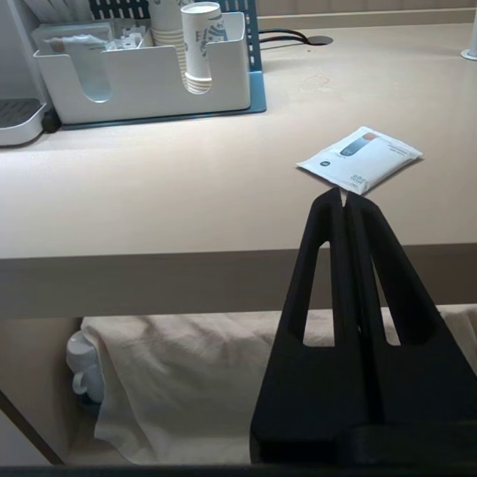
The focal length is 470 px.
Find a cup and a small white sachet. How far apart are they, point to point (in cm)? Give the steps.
Cup: pixel (203, 18), depth: about 61.0 cm
Small white sachet: pixel (358, 160), depth: about 56.0 cm
Difference across the image: about 27.8 cm
Depth difference = 61.0 - 56.0 = 5.0 cm
Total distance = sqrt(difference across the image^2 + depth difference^2) = sqrt(27.8^2 + 5.0^2) = 28.2 cm
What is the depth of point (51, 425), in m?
0.752
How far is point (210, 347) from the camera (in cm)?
77.4
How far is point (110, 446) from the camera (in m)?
0.806
